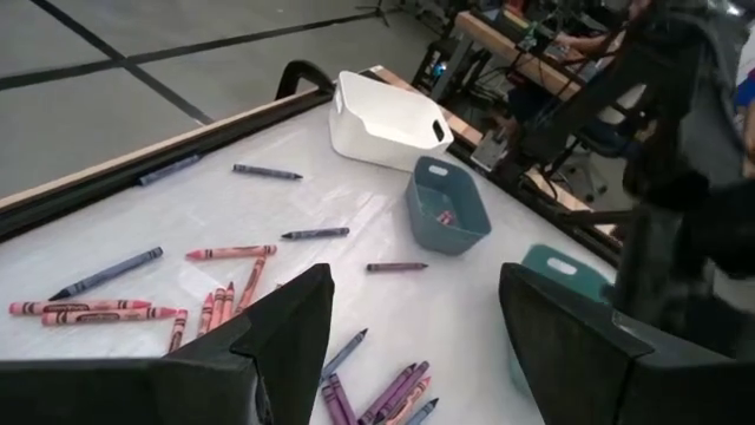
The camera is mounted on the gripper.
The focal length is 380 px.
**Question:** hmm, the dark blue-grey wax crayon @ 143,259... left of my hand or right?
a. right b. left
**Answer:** b

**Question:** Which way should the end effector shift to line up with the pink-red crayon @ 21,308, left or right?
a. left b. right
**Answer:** a

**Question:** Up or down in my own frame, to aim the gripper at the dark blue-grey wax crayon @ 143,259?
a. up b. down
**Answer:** b

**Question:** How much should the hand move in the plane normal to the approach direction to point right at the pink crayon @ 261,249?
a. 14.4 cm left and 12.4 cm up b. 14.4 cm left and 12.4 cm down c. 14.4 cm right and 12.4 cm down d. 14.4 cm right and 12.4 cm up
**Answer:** b

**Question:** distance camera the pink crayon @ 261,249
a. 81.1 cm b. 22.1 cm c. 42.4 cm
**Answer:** c

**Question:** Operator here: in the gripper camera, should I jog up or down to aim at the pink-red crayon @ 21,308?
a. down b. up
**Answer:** a

